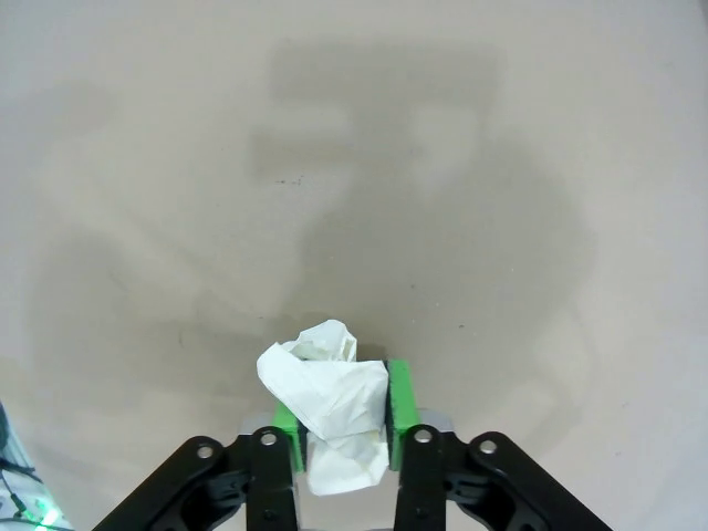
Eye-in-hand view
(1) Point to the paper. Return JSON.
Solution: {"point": [315, 377]}
